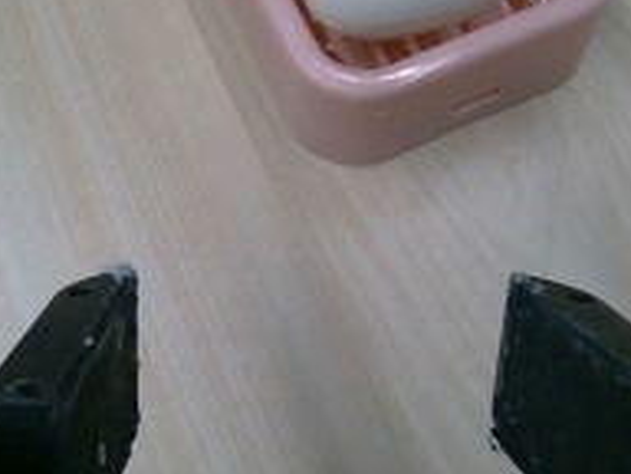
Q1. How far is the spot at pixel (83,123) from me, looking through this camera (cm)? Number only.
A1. 20.0

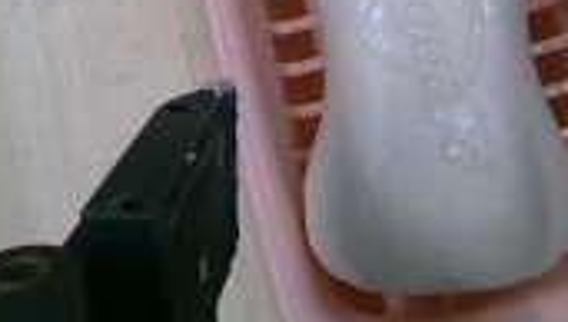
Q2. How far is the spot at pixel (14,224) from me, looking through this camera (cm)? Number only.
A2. 18.4

